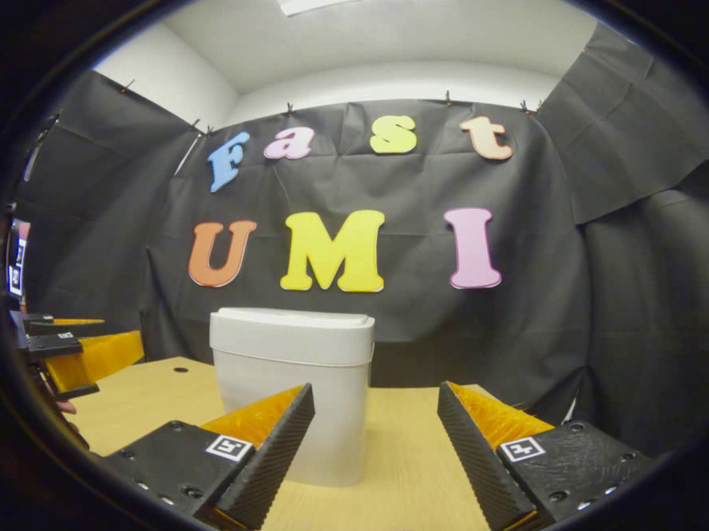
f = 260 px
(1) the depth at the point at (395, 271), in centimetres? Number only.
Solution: 80.5
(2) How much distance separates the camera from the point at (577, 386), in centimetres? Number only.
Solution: 54.9
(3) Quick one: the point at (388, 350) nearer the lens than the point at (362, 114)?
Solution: Yes.
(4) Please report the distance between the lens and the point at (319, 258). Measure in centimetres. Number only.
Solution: 85.9
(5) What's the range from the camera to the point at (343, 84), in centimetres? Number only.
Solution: 120.2
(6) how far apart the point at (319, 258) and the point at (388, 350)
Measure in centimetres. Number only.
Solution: 41.0
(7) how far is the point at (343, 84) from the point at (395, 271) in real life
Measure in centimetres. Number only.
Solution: 137.5
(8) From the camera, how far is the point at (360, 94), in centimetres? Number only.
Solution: 110.1
